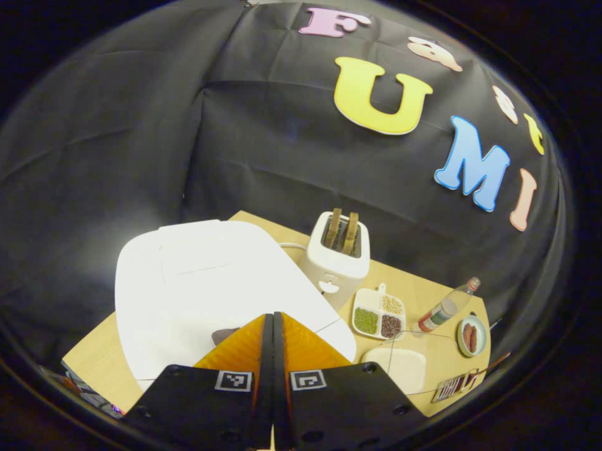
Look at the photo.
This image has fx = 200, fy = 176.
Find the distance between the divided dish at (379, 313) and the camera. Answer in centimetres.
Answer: ~47.0 centimetres
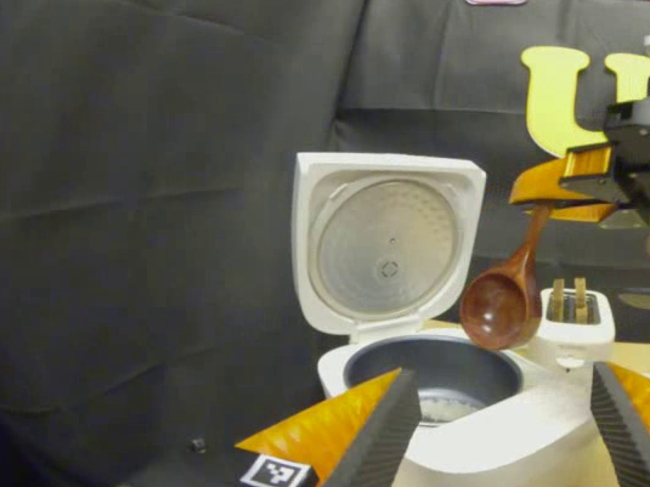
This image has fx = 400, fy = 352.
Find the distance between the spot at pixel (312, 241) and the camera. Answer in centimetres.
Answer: ~43.2 centimetres
